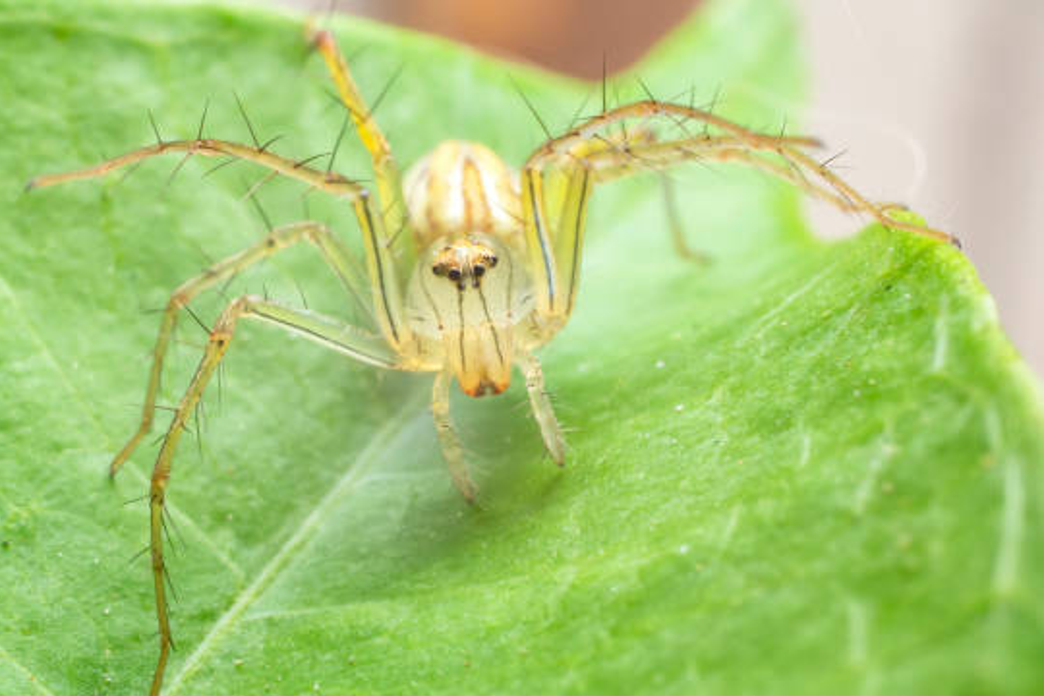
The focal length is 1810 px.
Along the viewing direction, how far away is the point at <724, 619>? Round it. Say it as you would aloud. one inch
